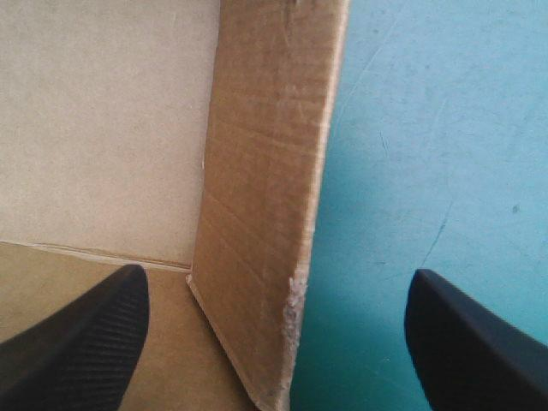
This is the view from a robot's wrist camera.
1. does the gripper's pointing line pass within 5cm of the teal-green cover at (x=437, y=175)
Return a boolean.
false
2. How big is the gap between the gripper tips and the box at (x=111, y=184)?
Looks like 15cm.
